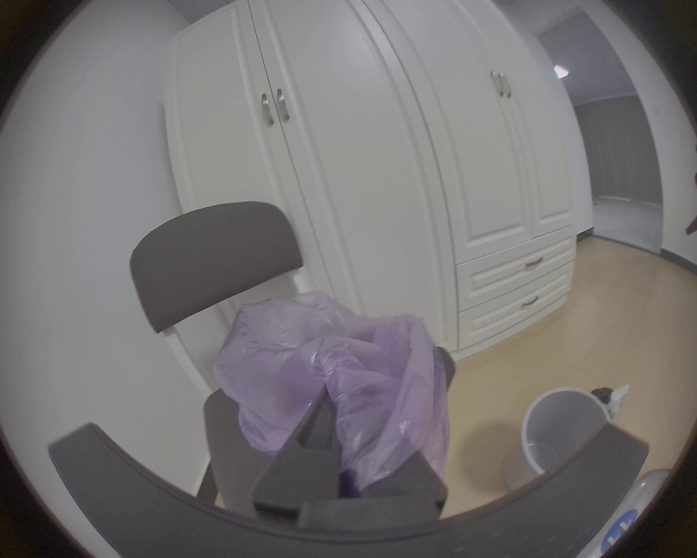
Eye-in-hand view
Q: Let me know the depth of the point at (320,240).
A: Approx. 524 millimetres
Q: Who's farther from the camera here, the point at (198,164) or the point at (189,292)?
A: The point at (198,164)
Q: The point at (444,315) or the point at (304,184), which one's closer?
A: The point at (304,184)
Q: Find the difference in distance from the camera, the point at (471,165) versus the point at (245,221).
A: Approx. 72 millimetres
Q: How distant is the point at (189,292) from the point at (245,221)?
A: Approx. 199 millimetres
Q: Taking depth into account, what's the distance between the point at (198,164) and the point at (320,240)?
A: Approx. 464 millimetres
